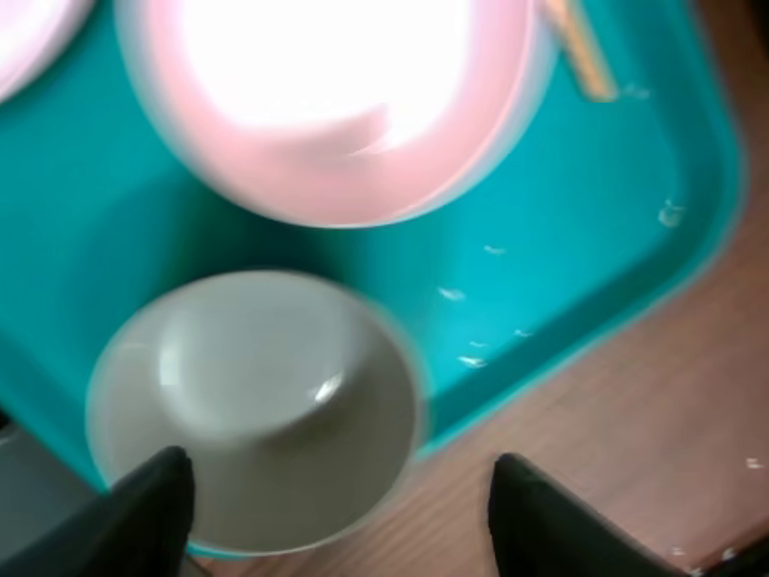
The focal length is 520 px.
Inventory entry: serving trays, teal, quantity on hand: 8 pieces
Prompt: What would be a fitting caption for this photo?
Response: Bowls on a teal tray, seen from above by a gripper's camera.

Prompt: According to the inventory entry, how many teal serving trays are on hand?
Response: The entry lists 8 pieces on hand.

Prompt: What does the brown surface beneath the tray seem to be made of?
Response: It seems to be made of wood or a wood-look material.

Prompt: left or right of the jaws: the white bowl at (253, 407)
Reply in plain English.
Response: Confirmed: left.

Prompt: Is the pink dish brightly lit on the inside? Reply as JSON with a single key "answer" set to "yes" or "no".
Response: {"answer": "yes"}

